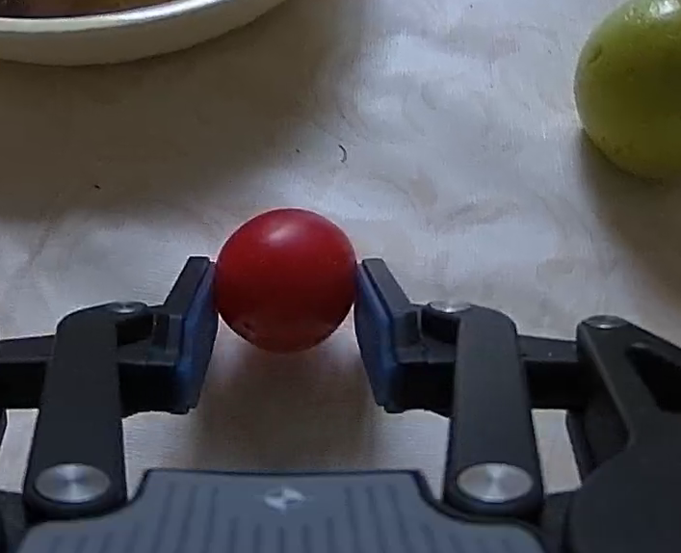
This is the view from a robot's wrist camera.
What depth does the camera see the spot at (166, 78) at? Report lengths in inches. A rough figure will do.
8
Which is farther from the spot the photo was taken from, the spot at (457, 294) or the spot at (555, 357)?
spot at (457, 294)
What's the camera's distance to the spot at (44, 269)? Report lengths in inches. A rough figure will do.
7
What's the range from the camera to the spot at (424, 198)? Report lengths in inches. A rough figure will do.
8
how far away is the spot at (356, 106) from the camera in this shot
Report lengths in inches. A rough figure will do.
8
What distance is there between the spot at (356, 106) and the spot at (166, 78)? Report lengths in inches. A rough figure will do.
2
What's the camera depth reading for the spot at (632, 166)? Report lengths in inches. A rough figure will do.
8
